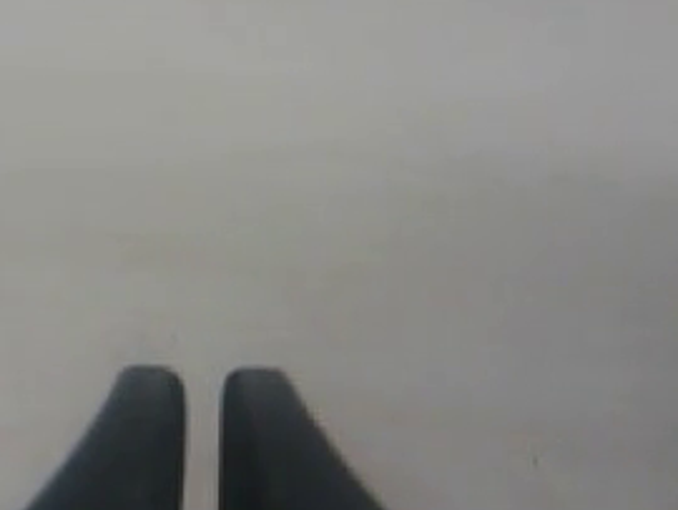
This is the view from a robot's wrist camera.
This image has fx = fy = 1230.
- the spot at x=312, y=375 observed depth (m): 0.38
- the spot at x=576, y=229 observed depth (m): 0.45
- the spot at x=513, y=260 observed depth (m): 0.43
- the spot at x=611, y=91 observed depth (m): 0.53
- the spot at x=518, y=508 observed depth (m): 0.35
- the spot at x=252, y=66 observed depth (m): 0.53
